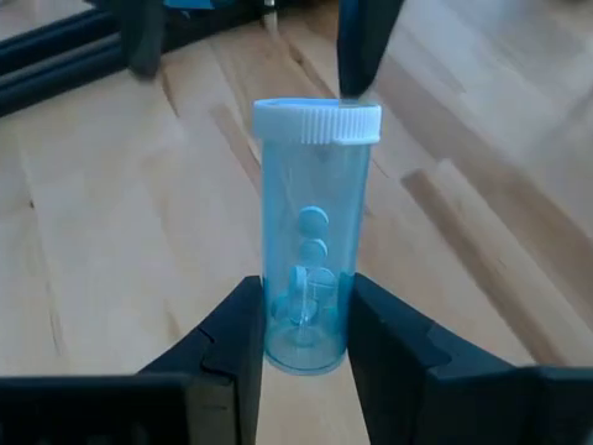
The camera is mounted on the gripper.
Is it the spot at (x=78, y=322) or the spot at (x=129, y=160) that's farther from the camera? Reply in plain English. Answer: The spot at (x=129, y=160) sits farther back.
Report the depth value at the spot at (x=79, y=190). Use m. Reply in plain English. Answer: I'd estimate 0.309 meters.
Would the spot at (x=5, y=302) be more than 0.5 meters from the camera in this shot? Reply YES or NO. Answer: NO
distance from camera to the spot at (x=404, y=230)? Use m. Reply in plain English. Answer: Its depth is about 0.292 meters.
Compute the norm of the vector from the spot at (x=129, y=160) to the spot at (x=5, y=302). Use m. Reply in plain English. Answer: 0.139 meters
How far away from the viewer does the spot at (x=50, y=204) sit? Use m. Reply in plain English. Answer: Roughly 0.303 meters.
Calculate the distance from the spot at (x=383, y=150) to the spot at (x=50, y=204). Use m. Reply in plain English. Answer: It comes to 0.269 meters.
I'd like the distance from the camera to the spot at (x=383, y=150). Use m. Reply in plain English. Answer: Roughly 0.323 meters from the viewpoint.
